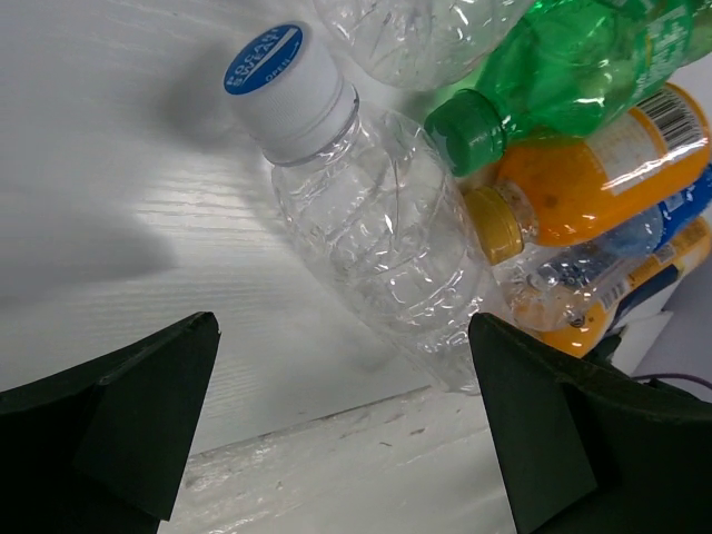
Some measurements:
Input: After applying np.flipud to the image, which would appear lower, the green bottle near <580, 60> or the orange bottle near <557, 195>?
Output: the green bottle
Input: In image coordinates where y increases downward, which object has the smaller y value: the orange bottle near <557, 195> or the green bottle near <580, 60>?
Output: the green bottle
